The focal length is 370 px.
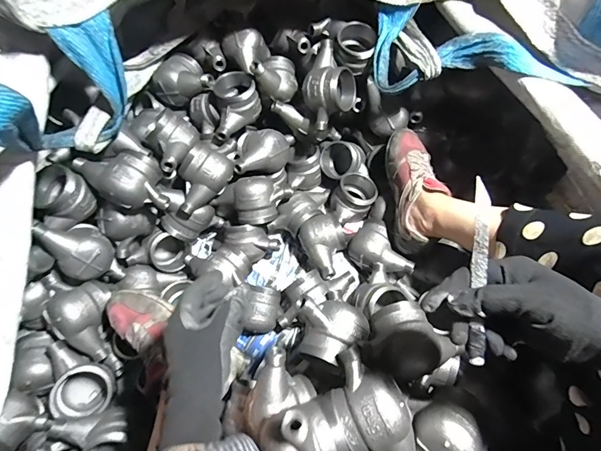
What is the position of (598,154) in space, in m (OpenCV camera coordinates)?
(0.382, -0.091, 0.460)

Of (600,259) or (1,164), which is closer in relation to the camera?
(600,259)

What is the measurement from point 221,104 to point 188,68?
0.346 ft

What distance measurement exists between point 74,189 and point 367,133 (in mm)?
554

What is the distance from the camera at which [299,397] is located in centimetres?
48.3

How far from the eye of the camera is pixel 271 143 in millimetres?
707

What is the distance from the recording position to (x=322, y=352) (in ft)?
1.494

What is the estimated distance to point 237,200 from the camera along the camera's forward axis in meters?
0.699

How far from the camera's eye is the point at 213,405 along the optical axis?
1.061 ft

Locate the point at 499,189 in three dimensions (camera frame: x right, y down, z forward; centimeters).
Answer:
(43.5, -7.8, 79.3)

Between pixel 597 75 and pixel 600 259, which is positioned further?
pixel 597 75

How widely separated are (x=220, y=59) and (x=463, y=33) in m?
0.451

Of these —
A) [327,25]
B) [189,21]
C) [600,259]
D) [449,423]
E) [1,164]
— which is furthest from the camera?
[189,21]

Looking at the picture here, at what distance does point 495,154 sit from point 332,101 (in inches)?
14.09

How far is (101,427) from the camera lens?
527 mm

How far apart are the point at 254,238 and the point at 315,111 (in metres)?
0.273

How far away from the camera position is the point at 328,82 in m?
0.668

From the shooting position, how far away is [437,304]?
12.40 inches

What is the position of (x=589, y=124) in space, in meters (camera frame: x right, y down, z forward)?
(0.387, -0.134, 0.479)

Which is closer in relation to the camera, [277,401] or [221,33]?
[277,401]

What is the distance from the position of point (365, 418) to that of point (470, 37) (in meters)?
0.570

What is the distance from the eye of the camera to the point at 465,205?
58.5 centimetres

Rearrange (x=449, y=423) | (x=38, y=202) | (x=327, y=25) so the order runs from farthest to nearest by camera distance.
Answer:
1. (x=327, y=25)
2. (x=38, y=202)
3. (x=449, y=423)
